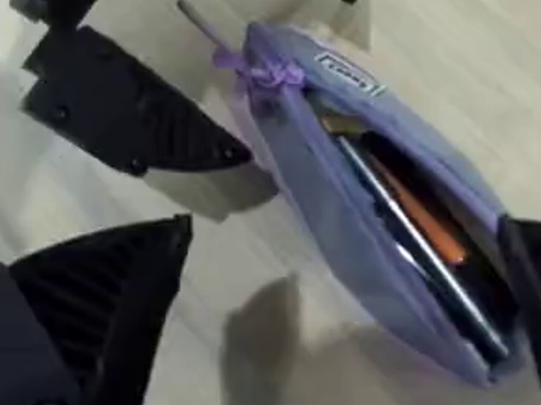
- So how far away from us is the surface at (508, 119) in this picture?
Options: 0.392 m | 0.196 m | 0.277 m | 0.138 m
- 0.392 m
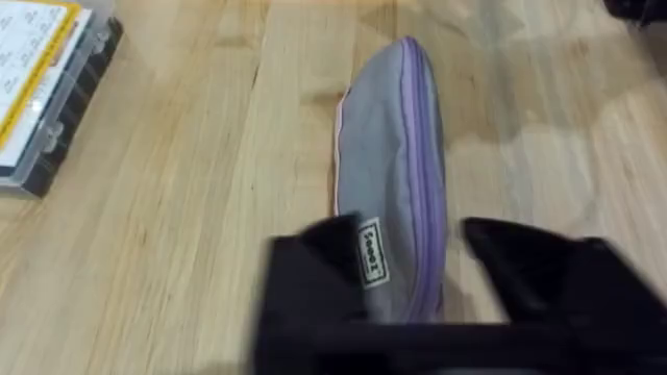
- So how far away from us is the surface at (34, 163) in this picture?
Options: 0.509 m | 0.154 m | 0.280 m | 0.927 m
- 0.280 m
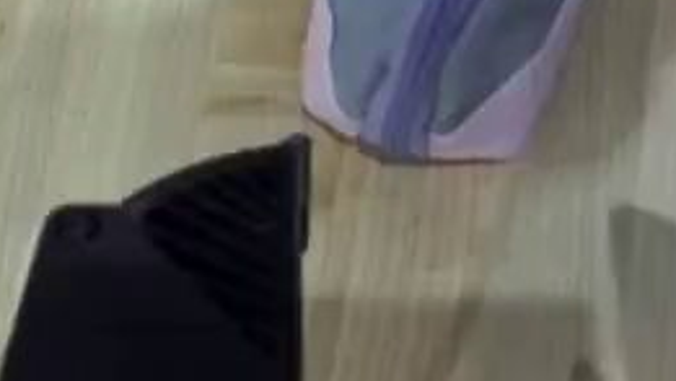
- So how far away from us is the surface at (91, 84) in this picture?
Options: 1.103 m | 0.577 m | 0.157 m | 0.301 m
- 0.301 m
